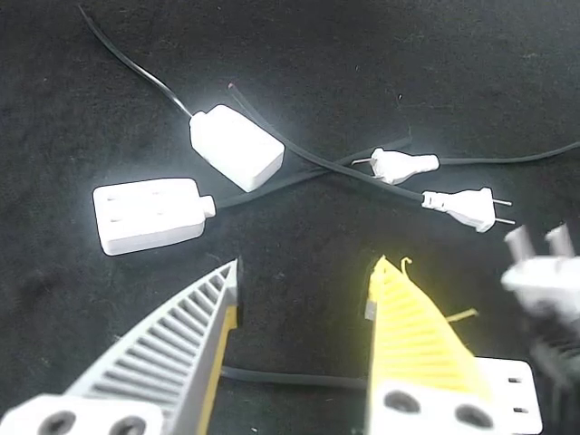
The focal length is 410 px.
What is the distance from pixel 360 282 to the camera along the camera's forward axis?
0.687 ft

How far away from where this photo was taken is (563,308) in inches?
5.27

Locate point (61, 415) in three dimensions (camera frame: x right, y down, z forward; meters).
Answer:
(-0.036, 0.034, 0.068)

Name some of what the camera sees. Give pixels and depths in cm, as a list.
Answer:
- matte black table (300, 53): 28.9 cm

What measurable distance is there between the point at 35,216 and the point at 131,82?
0.330 ft

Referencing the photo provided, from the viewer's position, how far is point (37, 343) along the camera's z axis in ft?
0.578

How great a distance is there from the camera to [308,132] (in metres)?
0.253

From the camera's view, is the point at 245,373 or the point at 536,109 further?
the point at 536,109

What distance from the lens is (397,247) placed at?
22.2 centimetres

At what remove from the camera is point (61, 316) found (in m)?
0.183

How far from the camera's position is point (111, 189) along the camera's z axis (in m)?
0.192

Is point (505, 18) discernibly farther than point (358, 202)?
Yes

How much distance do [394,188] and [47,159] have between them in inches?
7.42

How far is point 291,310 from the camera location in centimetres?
19.8

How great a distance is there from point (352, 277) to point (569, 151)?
18.1 cm

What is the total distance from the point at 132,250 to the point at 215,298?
10.5 centimetres

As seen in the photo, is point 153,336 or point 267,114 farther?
point 267,114

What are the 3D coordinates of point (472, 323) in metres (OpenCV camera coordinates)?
(0.096, 0.056, 0.206)
